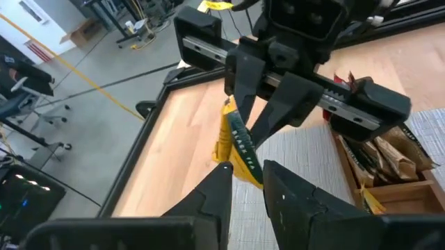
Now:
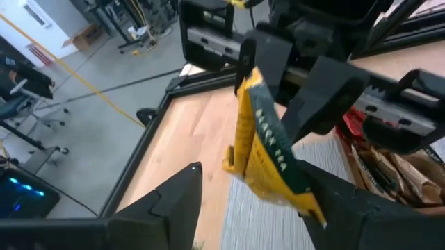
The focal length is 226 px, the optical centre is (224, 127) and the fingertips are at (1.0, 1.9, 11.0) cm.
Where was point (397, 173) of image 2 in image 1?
[377, 152]
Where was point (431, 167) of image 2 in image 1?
[407, 145]
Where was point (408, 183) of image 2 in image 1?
[387, 161]
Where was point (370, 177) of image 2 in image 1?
[353, 157]
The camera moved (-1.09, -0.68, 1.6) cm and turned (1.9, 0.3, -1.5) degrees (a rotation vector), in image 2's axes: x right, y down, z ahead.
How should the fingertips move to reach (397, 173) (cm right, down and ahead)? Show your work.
Match in image 1: (377, 152)
Lens distortion: small
Corrected for the turn = (377, 152) rotated by (-1.9, -0.3, 1.5) degrees = (375, 164)
Disparity in x = 375 - 397 = -22 px
Pixels from centre = 375 - 224 = 151 px
Depth = (focal length · move right - pixels from centre · move ahead) / disparity = (226 · (-1.09) - 151 · 1.6) / (-22) = (-246.34 - 241.6) / (-22) = -487.94 / (-22) = 22.2 cm
Right of the camera ≈ 17.3 cm
Down from the camera ≈ 4.7 cm
Offset = (right, down, depth) - fingertips = (17.3, 4.7, 22.2) - (1.0, 1.9, 11.0) = (16.3, 2.8, 11.2) cm
Between the fingers? no
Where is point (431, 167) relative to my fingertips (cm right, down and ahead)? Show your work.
Match in image 1: (407, 145)
Lens distortion: small
Corrected for the turn = (407, 145) rotated by (-1.9, -0.3, 1.5) degrees = (405, 157)
Disparity in x = 405 - 431 = -26 px
Pixels from centre = 405 - 224 = 181 px
Depth = (focal length · move right - pixels from centre · move ahead) / disparity = (226 · (-1.09) - 181 · 1.6) / (-26) = (-246.34 - 289.6) / (-26) = -535.94 / (-26) = 20.6 cm
Right of the camera ≈ 19.2 cm
Down from the camera ≈ 3.8 cm
Offset = (right, down, depth) - fingertips = (19.2, 3.8, 20.6) - (1.0, 1.9, 11.0) = (18.2, 1.9, 9.6) cm
Between the fingers? no
